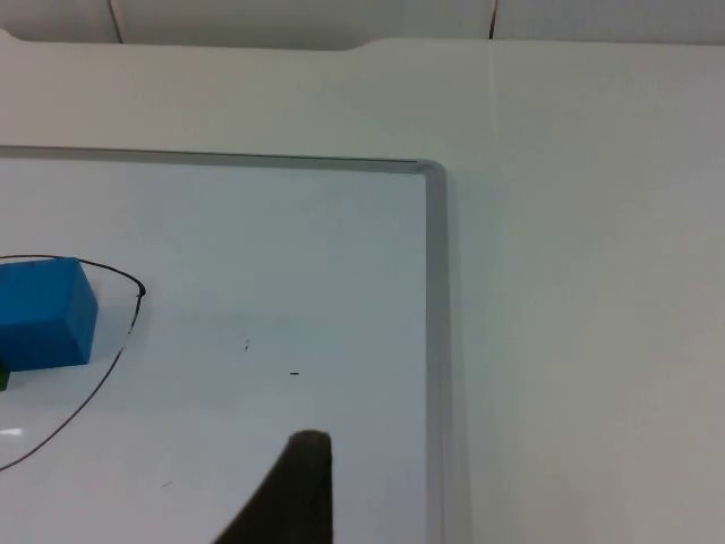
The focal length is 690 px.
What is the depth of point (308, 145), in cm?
60.2
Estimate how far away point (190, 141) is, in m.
0.61
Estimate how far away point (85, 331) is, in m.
0.44
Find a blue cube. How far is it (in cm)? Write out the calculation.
Position in the image: (49, 306)
Edges: (49, 260), (49, 367)
Span in the image = 367 − 260 = 107 px
Actual span ≈ 6.8 cm
Depth = focal length × actual span ÷ span in the image = 690 × 6.8 ÷ 107 = 43.9 cm
